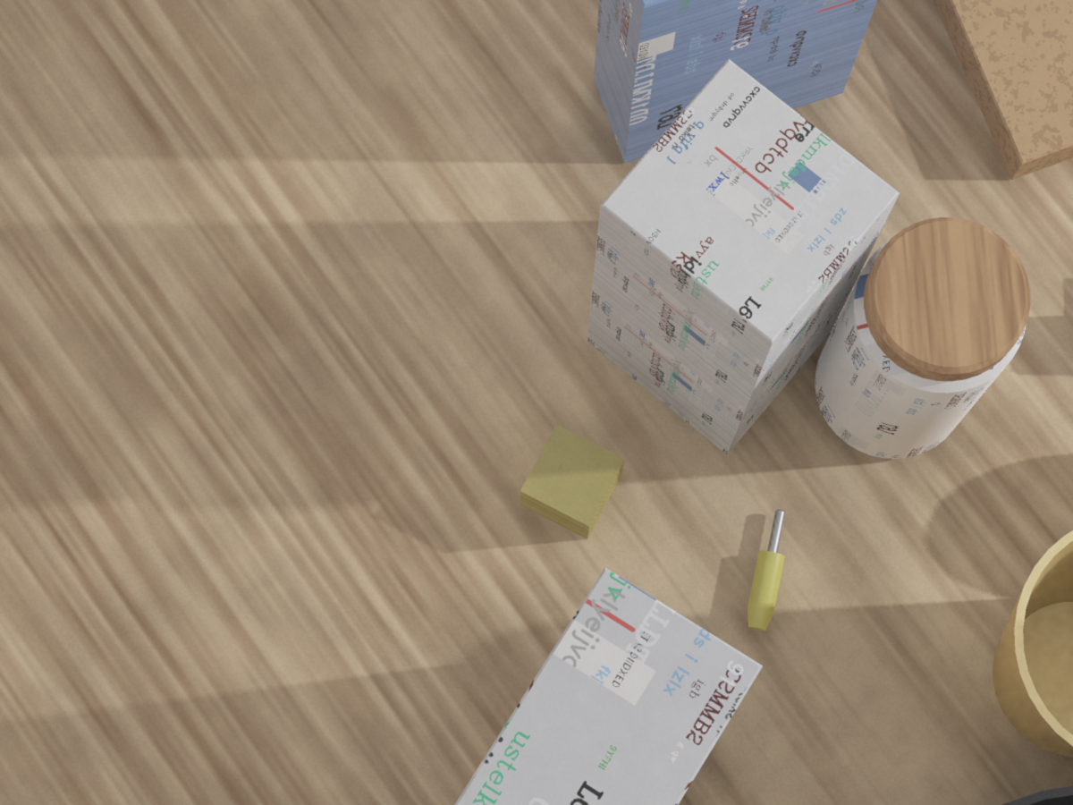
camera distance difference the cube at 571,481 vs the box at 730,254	5.4 inches
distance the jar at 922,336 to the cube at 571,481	6.5 inches
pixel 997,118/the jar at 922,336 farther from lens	pixel 997,118
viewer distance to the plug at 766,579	36.3 inches
